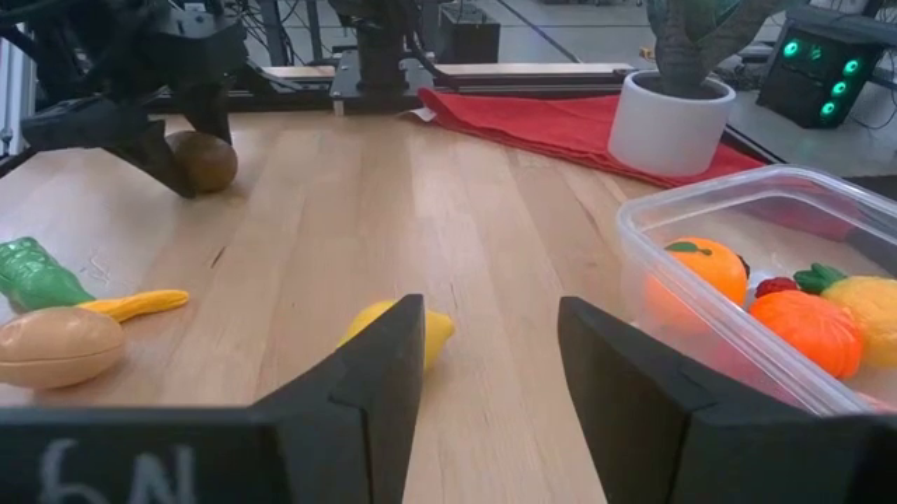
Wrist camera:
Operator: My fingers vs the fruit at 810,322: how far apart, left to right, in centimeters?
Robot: Estimate: 17.5 cm to the right.
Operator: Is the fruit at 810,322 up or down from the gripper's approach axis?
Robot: In the gripper's own frame, pointing straight at the fruit at 810,322 requires the gripper to move down.
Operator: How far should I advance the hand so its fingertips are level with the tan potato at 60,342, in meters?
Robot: 0.094 m from the fingertips.
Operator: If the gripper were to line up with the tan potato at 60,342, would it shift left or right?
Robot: It's left for the tan potato at 60,342.
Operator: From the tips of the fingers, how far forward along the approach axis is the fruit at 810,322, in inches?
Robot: The fruit at 810,322: 4.2 in.
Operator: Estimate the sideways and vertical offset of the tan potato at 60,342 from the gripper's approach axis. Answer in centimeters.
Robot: Move 20.0 cm to the left and 6.5 cm down.
